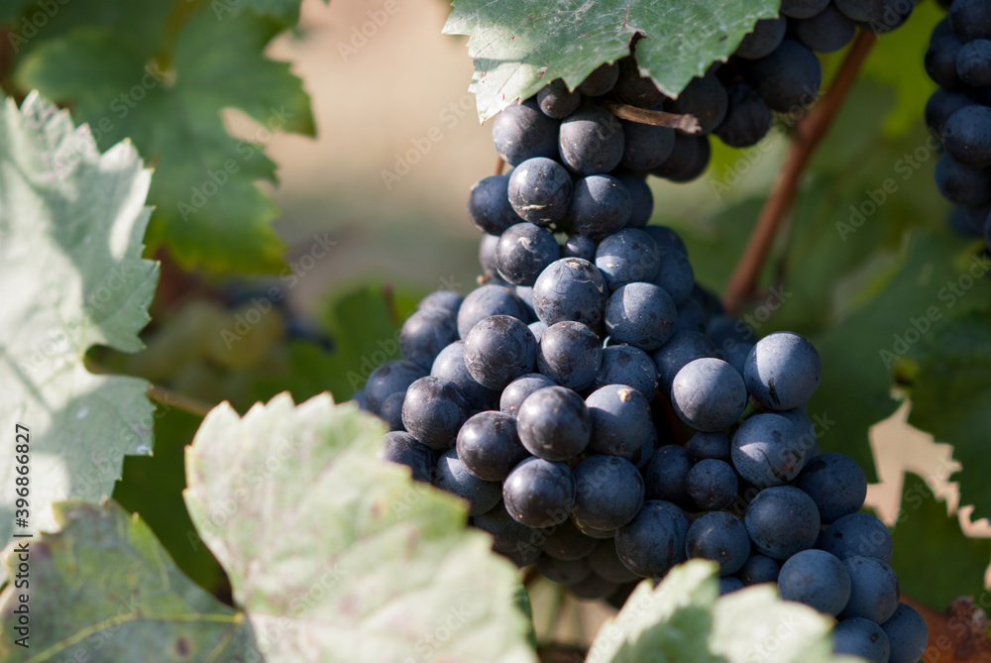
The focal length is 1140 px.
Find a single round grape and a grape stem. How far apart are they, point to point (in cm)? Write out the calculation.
Single round grape: pixel (782, 371), depth: about 18.6 cm
Grape stem: pixel (792, 176), depth: about 26.3 cm
Offset across the image: about 4.8 cm
Depth offset = 26.3 - 18.6 = 7.7 cm
Distance = sqrt(offset across the image^2 + depth offset^2) = sqrt(4.8^2 + 7.7^2) = 9.1 cm
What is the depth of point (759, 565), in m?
0.182
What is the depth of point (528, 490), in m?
0.178
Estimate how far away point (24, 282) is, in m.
0.209
